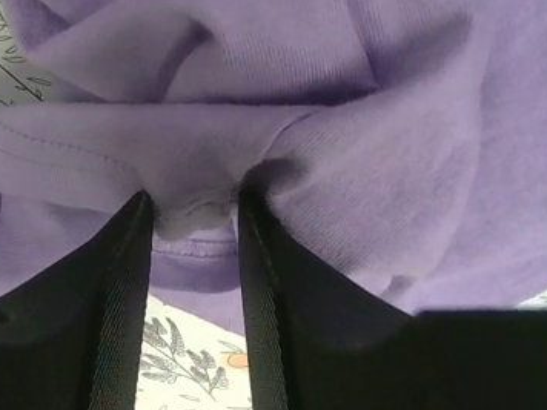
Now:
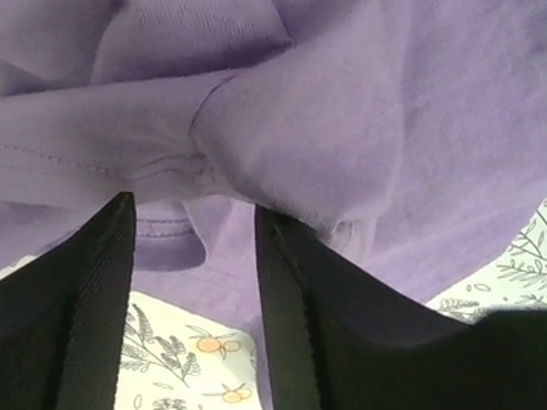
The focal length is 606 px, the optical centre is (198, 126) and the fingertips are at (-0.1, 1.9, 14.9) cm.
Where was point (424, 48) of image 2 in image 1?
[494, 81]
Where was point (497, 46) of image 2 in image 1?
out of view
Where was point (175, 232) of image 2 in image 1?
[220, 253]
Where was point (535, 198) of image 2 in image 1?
out of view
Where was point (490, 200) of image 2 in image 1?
out of view
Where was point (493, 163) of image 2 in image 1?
out of view
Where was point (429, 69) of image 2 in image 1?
[497, 103]
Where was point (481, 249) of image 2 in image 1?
[529, 281]
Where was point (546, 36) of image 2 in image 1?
out of view
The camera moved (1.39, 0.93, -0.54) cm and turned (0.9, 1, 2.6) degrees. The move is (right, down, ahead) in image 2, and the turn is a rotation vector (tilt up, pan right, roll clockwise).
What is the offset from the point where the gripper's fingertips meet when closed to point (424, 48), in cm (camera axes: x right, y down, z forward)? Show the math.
In image 1: (494, 81)
Lens distortion: small
Without the rotation = (494, 81) rotated by (-0.9, -1, -2.6) degrees = (479, 78)
Parallax in x = 479 − 424 = 55 px
Pixels from centre = 479 − 198 = 281 px
Depth = (focal length × move right − pixels from centre × move ahead) ÷ parallax = (606 × 1.39 − 281 × (-0.54)) ÷ 55 = (842.34 − (-151.74)) ÷ 55 = 994.08 ÷ 55 = 18.1 cm
Right of the camera = (x − centre x) × depth ÷ focal length = (424 − 198) × 18.1 ÷ 606 = 6.8 cm
Down from the camera = (y − centre y) × depth ÷ focal length = (48 − 126) × 18.1 ÷ 606 = -2.3 cm
From the fingertips = (right, down, depth) − fingertips = (6.8, -2.3, 18.1) − (-0.1, 1.9, 14.9) = (6.9, -4.2, 3.2) cm
Would the fingertips close on that exact spot? no
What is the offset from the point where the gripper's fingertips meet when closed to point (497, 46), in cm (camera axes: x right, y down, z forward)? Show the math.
In image 1: out of view, so can't triangulate
Estimated depth ≈ 17.3 cm
Right of the camera = (x − centre x) × depth ÷ focal length = (497 − 198) × 17.3 ÷ 606 = 8.5 cm
Down from the camera = (y − centre y) × depth ÷ focal length = (46 − 126) × 17.3 ÷ 606 = -2.3 cm
From the fingertips = (right, down, depth) − fingertips = (8.5, -2.3, 17.3) − (-0.1, 1.9, 14.9) = (8.6, -4.2, 2.4) cm
Would the fingertips close on that exact spot? no
